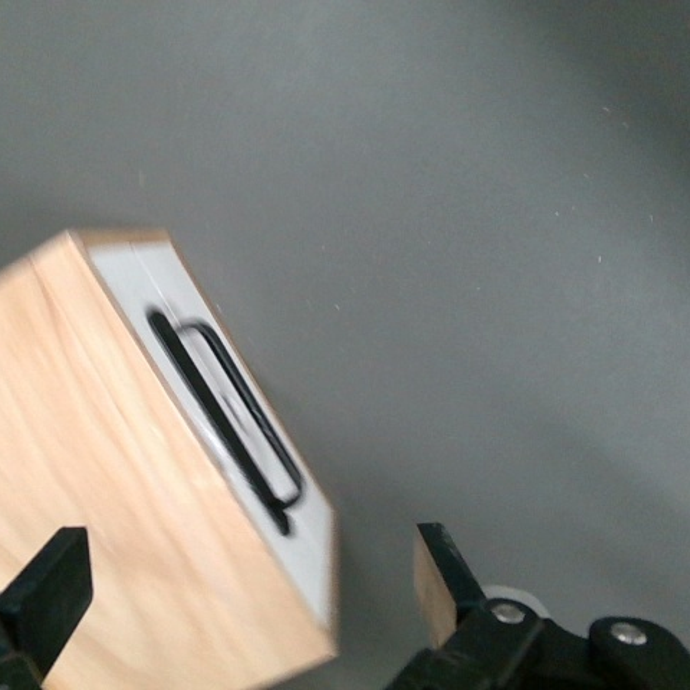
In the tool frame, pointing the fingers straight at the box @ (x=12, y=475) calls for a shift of 18.6 cm left and 4.5 cm down.
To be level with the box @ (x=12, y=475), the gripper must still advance 22.3 cm.
